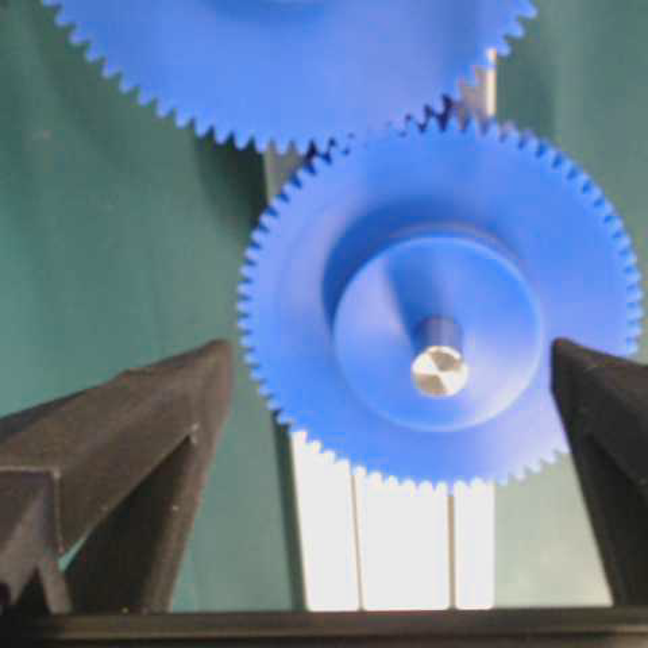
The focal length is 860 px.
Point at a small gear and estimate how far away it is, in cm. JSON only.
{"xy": [419, 270], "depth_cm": 20.1}
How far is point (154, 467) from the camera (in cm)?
13.6
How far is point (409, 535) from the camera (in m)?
0.27
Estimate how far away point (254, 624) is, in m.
0.08
